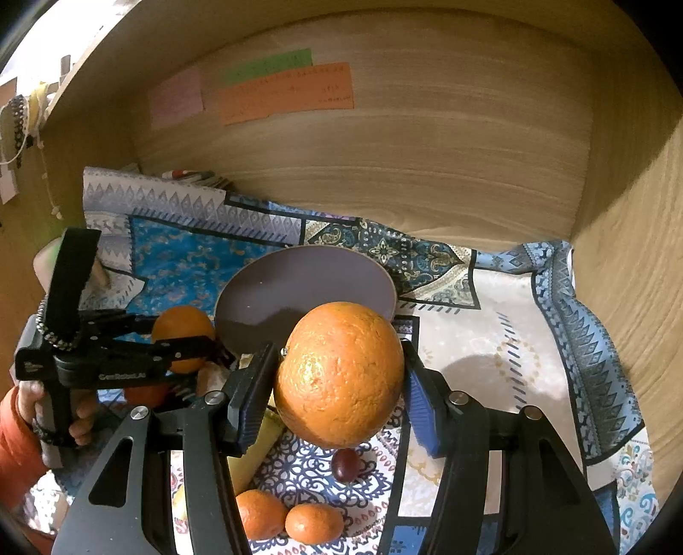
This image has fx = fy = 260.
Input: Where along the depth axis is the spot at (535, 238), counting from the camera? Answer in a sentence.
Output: The camera is 28.3 centimeters from the spot at (535, 238).
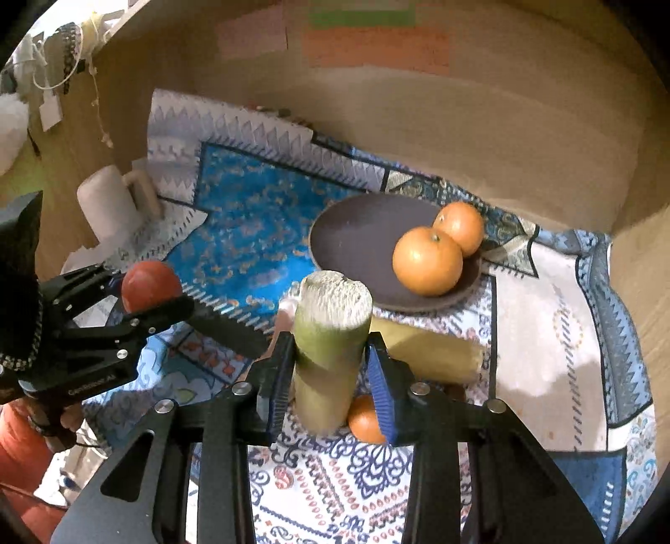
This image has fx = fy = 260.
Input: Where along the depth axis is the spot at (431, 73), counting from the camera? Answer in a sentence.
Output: The camera is 23.4 centimeters from the spot at (431, 73).
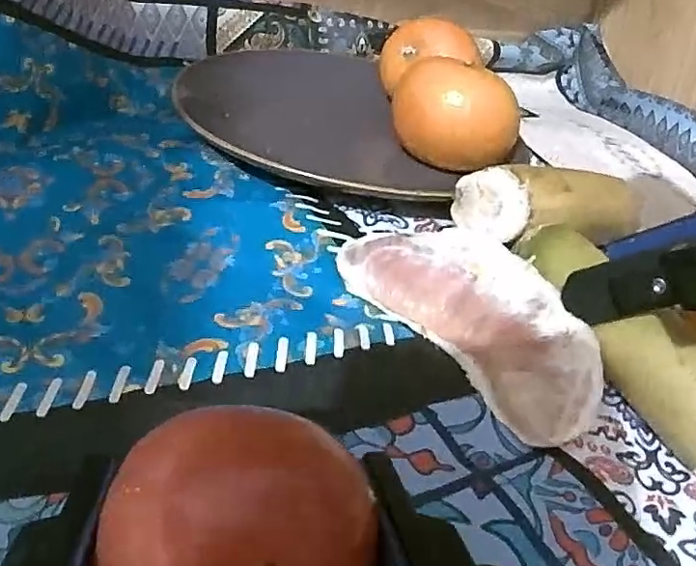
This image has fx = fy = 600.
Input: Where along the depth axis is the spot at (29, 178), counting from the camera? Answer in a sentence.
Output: The camera is 22.4 centimeters from the spot at (29, 178).
